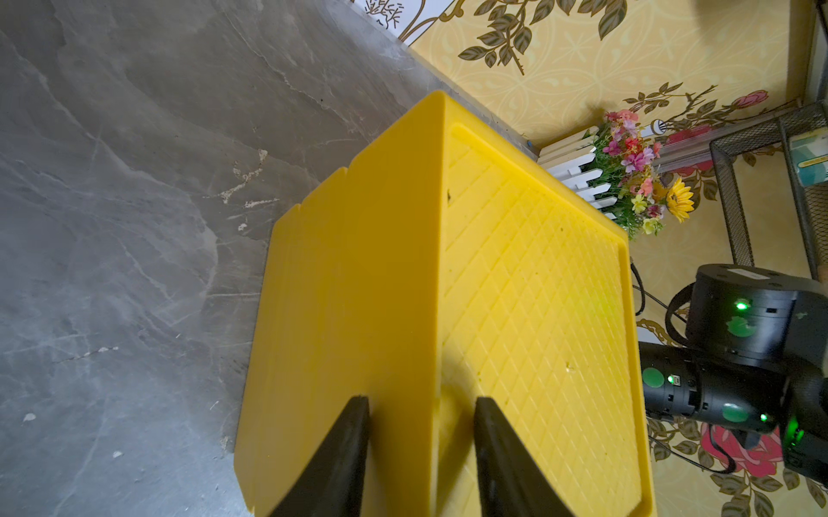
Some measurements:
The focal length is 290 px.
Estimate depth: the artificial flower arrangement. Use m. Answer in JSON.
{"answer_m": 0.500}
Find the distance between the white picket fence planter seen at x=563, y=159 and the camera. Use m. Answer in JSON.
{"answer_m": 0.566}
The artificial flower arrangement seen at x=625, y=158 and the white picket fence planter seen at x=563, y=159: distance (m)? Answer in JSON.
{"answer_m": 0.101}
